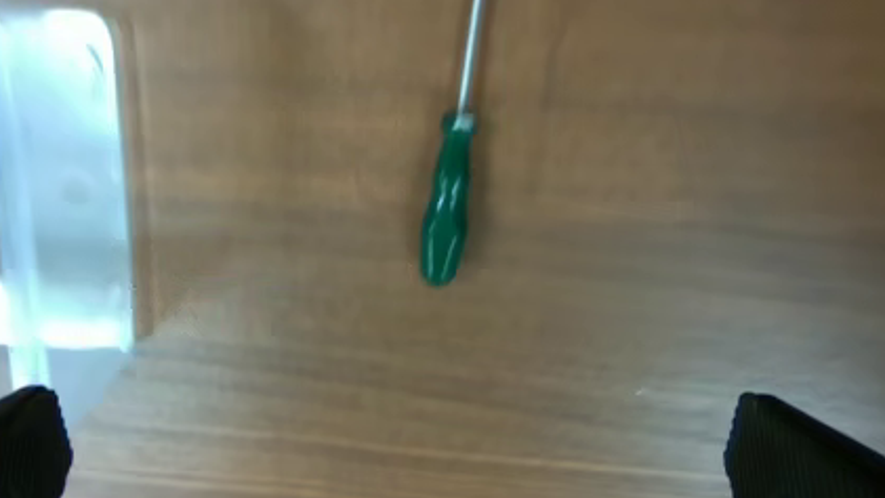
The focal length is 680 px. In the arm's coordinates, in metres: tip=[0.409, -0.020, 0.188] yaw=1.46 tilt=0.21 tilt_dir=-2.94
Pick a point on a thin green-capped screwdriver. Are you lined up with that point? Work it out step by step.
Thin green-capped screwdriver: pixel (444, 211)
Where the gripper would land: (431, 149)
Error right in the picture ≈ 0.006 m
Error up in the picture ≈ -0.023 m
Picture right, in the arm's axes = (cos(yaw), sin(yaw)) = (cos(1.46), sin(1.46)) = (0.111, 0.994)
Picture up, in the arm's axes = (-sin(yaw), cos(yaw)) = (-0.994, 0.111)
Move = error right · picture right + error up · picture up = 0.006 · (0.111, 0.994) + (-0.023) · (-0.994, 0.111) = (0.024, 0.003) m
Goal = tip + move = (0.409, -0.020) + (0.024, 0.003) = (0.433, -0.017) m
Distance to move = √(0.024² + 0.003²) = 0.024 m
Lined up (within 0.02 m)? 0.024 ≥ 0.02, so no
